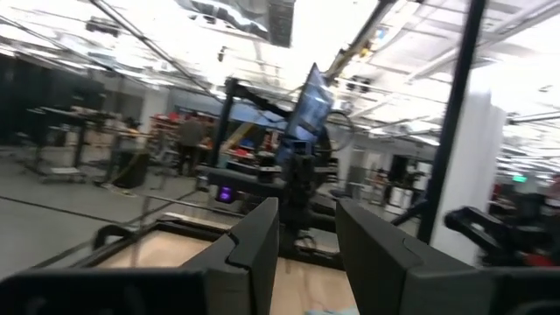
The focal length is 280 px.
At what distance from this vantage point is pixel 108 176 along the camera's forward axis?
3.514 m

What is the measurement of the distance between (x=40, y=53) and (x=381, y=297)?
584.9 cm

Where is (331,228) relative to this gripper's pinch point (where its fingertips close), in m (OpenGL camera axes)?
(0.132, -0.178, -0.712)

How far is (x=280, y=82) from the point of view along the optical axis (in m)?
5.056

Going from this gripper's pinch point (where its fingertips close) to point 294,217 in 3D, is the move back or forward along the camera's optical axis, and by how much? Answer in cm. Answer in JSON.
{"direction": "forward", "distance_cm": 67.1}

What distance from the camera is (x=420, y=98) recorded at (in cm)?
499.3

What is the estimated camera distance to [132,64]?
473.9 centimetres

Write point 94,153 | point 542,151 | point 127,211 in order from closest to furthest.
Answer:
point 127,211
point 94,153
point 542,151

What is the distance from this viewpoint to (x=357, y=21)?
127.58 inches

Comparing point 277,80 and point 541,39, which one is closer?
point 541,39

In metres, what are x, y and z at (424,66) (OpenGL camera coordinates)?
(2.243, 1.479, -4.429)

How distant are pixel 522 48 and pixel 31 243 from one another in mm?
5429

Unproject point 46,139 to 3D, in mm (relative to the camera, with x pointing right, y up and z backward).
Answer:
(-2831, 256, -3366)

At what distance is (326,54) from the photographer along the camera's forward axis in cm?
410.4

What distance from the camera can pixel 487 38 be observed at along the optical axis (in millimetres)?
3417

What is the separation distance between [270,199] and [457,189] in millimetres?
4312

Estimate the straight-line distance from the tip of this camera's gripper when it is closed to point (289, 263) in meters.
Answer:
0.663

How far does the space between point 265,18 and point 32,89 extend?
2.899 metres

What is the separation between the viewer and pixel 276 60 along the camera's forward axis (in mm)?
4731

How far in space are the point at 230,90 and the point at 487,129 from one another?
12.544 ft

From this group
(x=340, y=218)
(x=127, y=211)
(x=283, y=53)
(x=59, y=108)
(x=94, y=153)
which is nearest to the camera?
(x=340, y=218)

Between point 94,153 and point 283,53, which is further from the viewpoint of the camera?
point 283,53

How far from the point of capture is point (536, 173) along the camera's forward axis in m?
4.970

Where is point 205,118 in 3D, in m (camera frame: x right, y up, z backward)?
(-1.399, 0.766, -5.134)

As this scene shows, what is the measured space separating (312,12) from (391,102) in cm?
258.1

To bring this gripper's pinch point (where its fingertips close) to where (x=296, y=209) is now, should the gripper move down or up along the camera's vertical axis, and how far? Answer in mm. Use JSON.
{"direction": "down", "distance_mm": 115}

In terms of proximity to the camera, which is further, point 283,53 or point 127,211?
point 283,53
